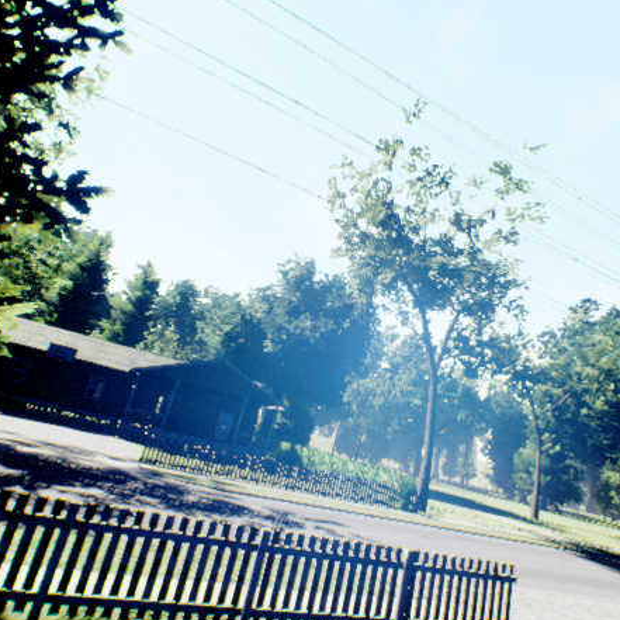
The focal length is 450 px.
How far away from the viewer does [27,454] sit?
16.7m

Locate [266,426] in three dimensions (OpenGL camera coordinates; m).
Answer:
(-4.91, -14.01, -55.03)

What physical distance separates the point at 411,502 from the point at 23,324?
1265 inches

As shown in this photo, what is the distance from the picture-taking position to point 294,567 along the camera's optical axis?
6.75 meters

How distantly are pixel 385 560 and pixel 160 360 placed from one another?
36.2m

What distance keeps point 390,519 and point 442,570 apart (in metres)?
14.2

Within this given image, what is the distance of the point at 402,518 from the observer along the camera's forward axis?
2122 centimetres

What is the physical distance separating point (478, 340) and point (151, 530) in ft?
92.6

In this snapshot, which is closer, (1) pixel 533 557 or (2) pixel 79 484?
(2) pixel 79 484

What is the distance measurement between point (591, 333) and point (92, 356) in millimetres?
72609

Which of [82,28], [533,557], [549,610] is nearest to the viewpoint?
[82,28]

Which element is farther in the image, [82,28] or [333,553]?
[333,553]

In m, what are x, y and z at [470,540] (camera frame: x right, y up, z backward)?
(7.15, -10.18, -19.45)

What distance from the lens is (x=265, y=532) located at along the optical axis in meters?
6.60

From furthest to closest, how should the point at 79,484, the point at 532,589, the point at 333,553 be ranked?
1. the point at 79,484
2. the point at 532,589
3. the point at 333,553

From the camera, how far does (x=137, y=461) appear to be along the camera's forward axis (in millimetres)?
21428

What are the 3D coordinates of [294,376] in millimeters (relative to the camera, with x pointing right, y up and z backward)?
(-1449, -7403, -50883)

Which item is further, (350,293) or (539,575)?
(350,293)

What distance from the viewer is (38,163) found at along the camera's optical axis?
18.2 feet

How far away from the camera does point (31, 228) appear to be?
265 inches

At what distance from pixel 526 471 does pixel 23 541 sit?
8213 centimetres

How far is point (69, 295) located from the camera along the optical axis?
64098 millimetres

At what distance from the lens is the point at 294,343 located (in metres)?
46.9
